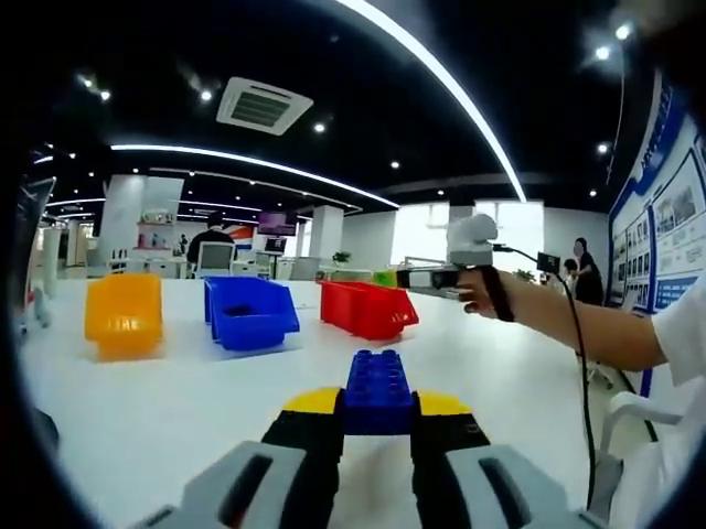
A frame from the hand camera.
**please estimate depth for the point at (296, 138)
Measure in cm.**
295 centimeters

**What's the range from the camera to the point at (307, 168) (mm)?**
4076 millimeters

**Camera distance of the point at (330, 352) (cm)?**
30 centimeters

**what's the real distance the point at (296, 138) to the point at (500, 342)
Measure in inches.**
148 inches

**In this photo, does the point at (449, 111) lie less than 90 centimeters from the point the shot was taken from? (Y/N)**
N

